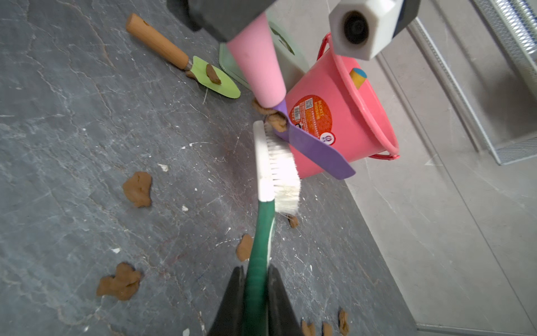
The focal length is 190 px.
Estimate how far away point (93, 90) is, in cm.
20.2
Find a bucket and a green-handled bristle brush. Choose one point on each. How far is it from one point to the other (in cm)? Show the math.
Bucket: pixel (340, 112), depth: about 27.1 cm
Green-handled bristle brush: pixel (278, 180), depth: about 11.9 cm
Offset across the image: about 13.3 cm
Depth offset = 27.1 - 11.9 = 15.2 cm
Total distance = sqrt(offset across the image^2 + depth offset^2) = sqrt(13.3^2 + 15.2^2) = 20.2 cm
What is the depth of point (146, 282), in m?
0.173
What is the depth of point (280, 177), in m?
0.120
